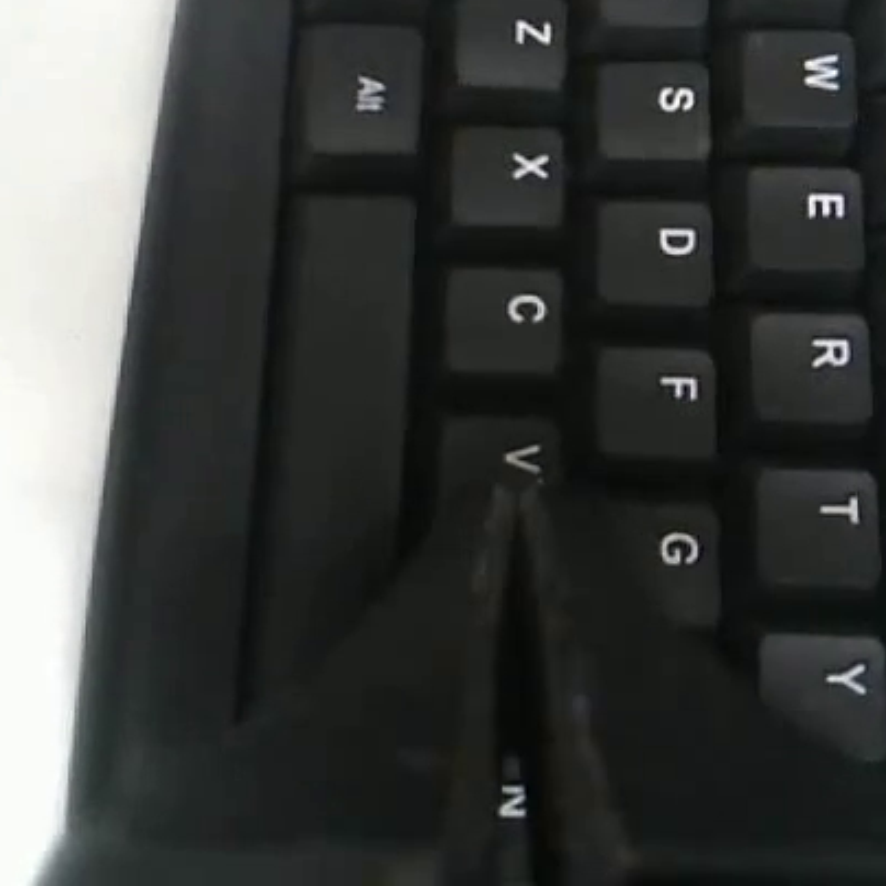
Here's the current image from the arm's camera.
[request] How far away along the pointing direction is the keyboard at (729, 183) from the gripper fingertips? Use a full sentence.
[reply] In the pointing direction, the distance still to close between the jaws and the keyboard at (729, 183) is 1.5 inches.
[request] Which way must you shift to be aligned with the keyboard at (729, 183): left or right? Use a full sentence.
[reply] With the gripper as reference, the keyboard at (729, 183) sits to the right.
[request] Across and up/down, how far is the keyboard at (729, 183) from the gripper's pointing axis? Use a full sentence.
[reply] To line the gripper up with the keyboard at (729, 183) in its own frame, it should move 1.1 inches to the right and 1.6 inches up.
